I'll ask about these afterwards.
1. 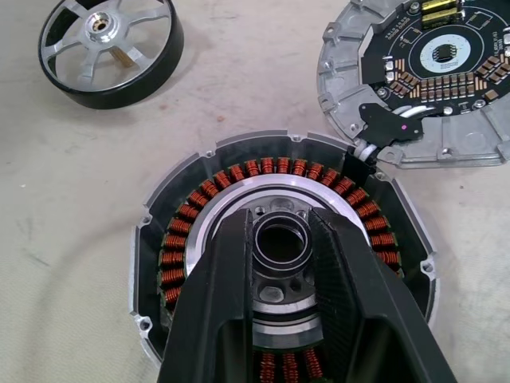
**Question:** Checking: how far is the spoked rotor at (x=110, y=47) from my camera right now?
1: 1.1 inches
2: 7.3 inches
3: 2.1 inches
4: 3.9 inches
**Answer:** 2

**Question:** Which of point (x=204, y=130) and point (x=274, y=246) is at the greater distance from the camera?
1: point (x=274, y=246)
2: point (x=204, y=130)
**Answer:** 2

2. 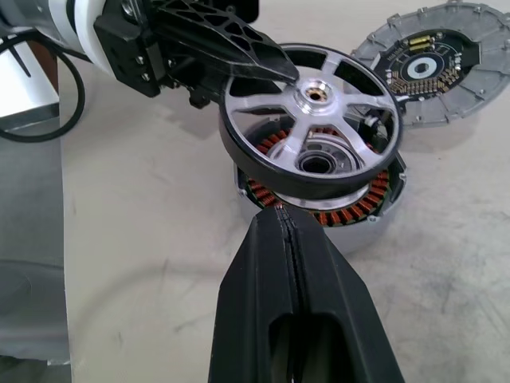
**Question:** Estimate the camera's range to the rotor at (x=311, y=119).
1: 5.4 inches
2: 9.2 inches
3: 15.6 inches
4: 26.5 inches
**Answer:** 1

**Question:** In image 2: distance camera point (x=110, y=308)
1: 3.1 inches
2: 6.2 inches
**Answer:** 2

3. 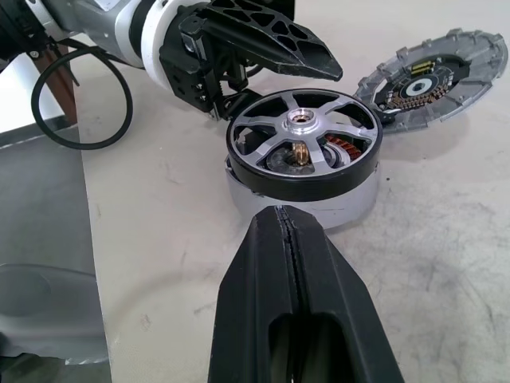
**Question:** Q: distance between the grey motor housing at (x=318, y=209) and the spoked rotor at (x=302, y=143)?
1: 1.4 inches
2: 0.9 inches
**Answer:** 1

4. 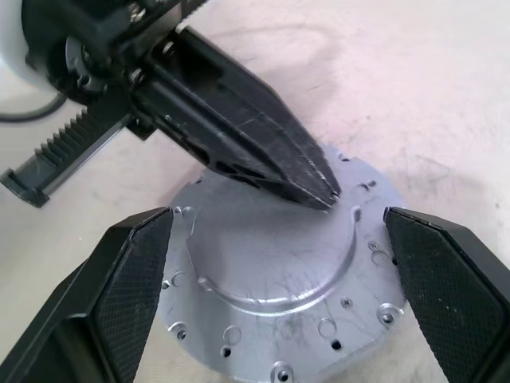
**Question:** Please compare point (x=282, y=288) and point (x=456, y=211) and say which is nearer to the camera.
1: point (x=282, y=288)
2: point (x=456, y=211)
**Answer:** 1

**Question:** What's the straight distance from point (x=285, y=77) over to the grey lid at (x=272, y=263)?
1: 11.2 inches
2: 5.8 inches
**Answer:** 2

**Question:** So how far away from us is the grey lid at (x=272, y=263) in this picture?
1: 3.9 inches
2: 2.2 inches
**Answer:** 1

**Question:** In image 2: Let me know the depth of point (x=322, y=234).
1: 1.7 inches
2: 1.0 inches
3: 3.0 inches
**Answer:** 3

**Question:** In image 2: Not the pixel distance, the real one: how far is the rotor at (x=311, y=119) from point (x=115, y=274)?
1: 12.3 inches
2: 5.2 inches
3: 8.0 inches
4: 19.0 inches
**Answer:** 2

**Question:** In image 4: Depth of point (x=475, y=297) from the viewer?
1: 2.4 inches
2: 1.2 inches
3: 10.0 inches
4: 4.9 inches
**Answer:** 1

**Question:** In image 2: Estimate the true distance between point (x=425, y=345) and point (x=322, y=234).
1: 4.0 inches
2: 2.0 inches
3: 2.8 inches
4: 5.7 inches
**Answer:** 1

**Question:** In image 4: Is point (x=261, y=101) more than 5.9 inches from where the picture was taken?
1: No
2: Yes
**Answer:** 1

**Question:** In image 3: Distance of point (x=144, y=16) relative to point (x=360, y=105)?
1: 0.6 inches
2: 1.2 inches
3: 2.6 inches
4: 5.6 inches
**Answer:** 4

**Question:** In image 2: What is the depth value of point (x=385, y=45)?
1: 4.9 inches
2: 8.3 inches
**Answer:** 2

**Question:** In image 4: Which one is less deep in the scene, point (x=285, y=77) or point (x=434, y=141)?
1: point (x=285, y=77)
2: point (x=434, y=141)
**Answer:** 2

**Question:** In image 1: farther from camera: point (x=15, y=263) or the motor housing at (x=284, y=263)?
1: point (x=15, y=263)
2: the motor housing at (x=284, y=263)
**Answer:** 1

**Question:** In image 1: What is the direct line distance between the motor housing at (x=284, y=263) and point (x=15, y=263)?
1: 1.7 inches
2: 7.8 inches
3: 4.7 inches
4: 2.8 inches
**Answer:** 3

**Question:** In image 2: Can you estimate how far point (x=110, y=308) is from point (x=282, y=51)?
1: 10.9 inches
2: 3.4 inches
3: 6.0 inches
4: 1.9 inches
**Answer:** 3

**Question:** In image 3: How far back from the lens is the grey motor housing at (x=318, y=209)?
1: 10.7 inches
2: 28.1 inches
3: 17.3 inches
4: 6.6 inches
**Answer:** 4

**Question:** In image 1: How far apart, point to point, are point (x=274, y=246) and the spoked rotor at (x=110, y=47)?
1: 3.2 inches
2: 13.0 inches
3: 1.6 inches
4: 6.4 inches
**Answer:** 4

